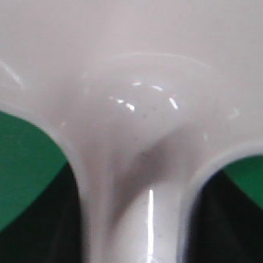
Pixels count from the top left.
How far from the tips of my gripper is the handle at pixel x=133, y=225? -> 18 millimeters
